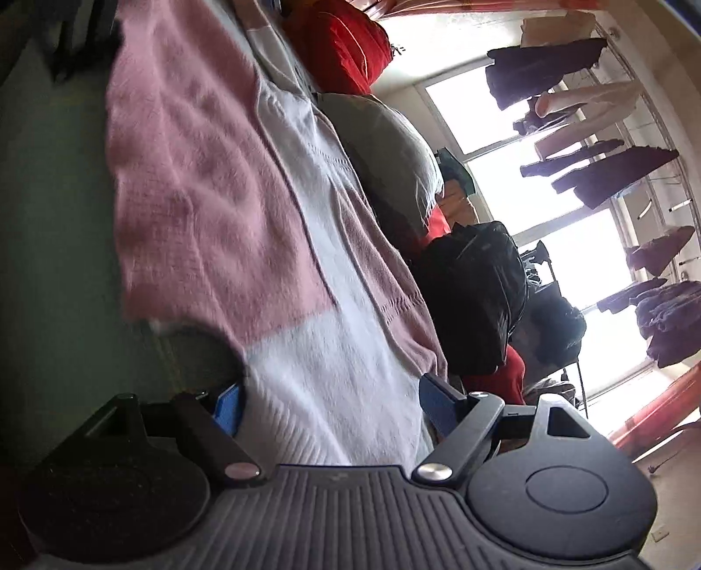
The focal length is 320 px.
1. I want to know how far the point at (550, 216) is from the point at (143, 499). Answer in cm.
295.6 centimeters
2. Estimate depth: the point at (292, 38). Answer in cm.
83.9 centimeters
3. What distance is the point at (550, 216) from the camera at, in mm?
2260 millimeters
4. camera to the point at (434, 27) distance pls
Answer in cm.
156.1 centimeters
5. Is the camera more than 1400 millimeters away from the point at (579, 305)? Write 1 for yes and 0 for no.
1
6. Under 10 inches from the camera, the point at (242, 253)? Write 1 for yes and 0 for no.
1
